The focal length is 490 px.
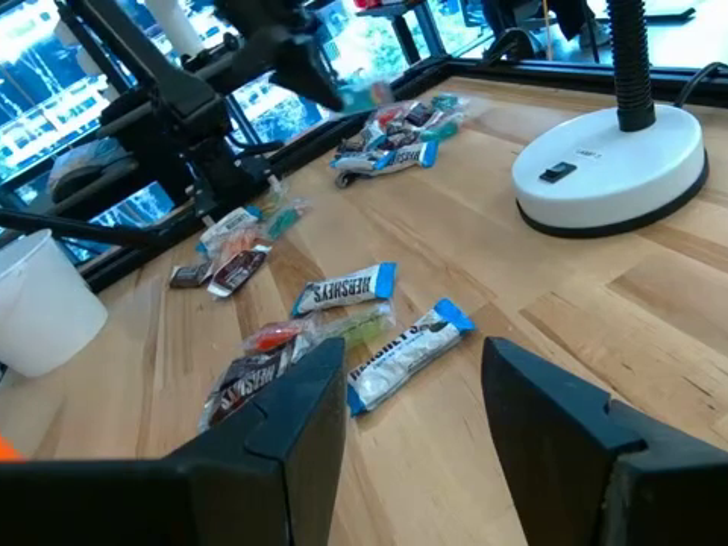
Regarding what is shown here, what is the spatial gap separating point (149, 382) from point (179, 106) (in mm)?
356

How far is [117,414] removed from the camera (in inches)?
16.55

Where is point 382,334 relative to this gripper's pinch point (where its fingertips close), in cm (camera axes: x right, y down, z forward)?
(0.1, 2.3, 22.8)

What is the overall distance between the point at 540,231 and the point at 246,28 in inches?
12.97

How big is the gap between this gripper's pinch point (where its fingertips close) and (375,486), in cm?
16.6

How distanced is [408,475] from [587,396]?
0.190m

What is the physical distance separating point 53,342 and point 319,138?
1.429 ft

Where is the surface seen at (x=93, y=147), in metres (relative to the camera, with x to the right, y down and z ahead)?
(-0.674, -0.312, 1.227)

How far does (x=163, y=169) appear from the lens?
1117mm

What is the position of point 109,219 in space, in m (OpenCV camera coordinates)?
(-0.607, -0.129, 1.180)

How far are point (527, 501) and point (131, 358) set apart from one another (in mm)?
486

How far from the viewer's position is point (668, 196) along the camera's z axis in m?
0.298

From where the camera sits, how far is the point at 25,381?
1.884ft

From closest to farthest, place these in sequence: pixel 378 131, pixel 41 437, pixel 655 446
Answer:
pixel 655 446, pixel 41 437, pixel 378 131

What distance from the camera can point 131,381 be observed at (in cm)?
45.5

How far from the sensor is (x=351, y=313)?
0.372 meters

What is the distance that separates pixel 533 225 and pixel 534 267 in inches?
1.87

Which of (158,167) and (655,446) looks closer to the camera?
(655,446)

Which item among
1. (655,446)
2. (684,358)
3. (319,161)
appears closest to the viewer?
(655,446)

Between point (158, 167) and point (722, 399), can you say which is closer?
point (722, 399)

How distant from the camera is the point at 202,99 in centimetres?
62.7

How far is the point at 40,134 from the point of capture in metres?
3.285

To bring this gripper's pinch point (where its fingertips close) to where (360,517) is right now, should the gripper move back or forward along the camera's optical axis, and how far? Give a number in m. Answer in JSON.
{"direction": "forward", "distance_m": 0.130}

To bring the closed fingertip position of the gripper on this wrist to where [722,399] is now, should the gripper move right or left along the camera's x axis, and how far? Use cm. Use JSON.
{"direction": "right", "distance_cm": 14.1}

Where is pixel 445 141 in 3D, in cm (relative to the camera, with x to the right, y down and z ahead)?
(9.3, -14.9, 55.8)

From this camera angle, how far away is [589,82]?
1.627 ft

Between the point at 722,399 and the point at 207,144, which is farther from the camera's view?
the point at 207,144
